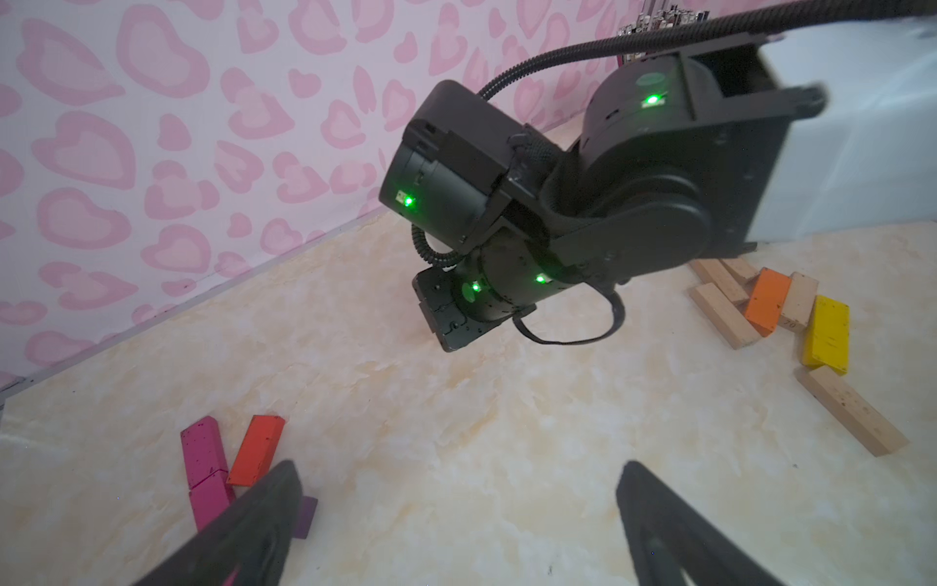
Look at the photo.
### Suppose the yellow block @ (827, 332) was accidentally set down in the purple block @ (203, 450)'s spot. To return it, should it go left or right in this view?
right

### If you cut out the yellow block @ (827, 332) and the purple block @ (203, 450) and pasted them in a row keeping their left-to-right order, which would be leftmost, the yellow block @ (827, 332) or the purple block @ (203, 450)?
the purple block

